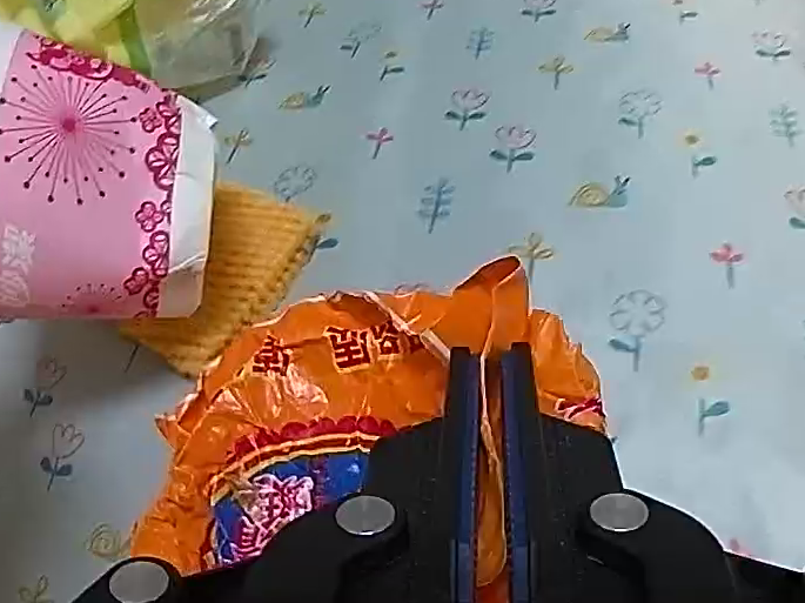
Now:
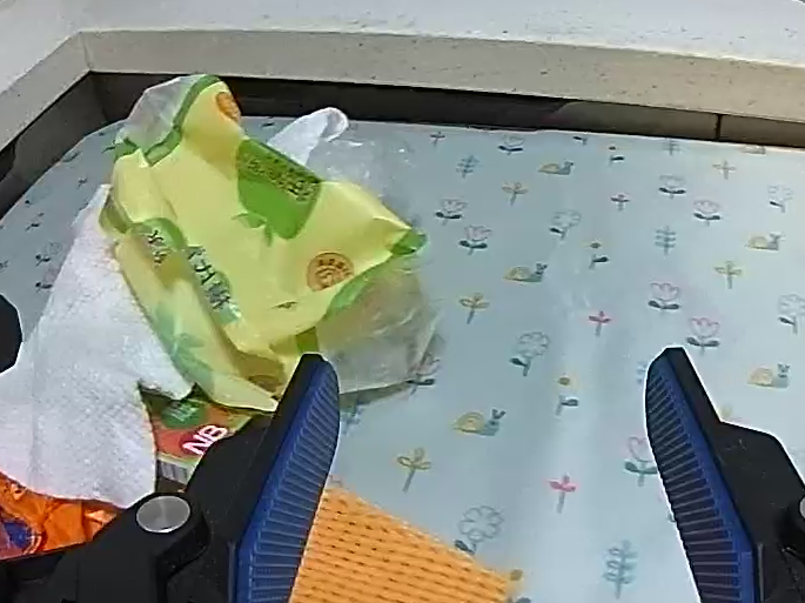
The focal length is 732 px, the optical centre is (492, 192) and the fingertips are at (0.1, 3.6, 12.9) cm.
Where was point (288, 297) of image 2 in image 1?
out of view
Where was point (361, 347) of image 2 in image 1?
[183, 35]
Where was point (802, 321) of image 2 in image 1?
out of view
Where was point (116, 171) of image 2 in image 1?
out of view
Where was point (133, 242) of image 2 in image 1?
out of view
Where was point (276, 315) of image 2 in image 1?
[98, 4]
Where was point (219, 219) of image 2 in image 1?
out of view
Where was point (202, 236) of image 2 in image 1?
out of view
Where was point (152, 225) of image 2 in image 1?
out of view
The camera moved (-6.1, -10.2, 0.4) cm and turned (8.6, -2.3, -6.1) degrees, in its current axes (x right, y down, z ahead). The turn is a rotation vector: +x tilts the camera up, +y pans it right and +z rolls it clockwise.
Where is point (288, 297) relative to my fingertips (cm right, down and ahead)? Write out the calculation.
Same point in image 1: out of view, so can't triangulate
Depth by eye ≈ 29.1 cm
Right of the camera ≈ -8.4 cm
Down from the camera ≈ 4.4 cm
From the fingertips = (right, down, depth) - fingertips = (-8.4, 4.4, 29.1) - (0.1, 3.6, 12.9) = (-8.5, 0.8, 16.2) cm
Is that point where the fingertips would close? no
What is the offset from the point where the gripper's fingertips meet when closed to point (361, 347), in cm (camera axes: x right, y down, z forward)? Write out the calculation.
Same point in image 1: (183, 35)
Lens distortion: too large to triangulate
Depth by eye ≈ 29.9 cm
Right of the camera ≈ -5.5 cm
Down from the camera ≈ 6.5 cm
From the fingertips = (right, down, depth) - fingertips = (-5.5, 6.5, 29.9) - (0.1, 3.6, 12.9) = (-5.6, 2.9, 17.0) cm
Is that point where the fingertips would close? no
